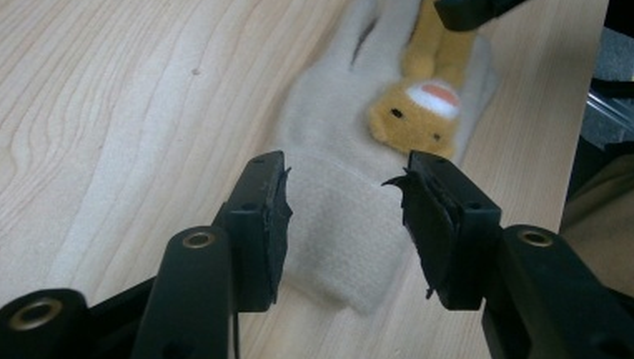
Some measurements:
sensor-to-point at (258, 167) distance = 10.1 cm
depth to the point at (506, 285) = 7.1 cm
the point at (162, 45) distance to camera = 20.3 cm
